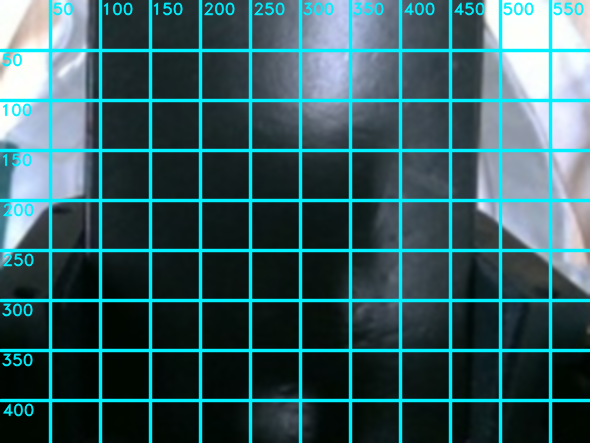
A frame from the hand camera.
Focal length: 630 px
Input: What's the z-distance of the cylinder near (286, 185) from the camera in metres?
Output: 0.081
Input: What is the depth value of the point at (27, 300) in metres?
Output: 0.070
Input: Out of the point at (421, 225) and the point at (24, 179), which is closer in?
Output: point at (421, 225)
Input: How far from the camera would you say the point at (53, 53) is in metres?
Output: 0.177
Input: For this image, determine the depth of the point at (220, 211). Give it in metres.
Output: 0.081
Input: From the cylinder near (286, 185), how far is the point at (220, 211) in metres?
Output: 0.009
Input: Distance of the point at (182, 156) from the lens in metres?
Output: 0.079
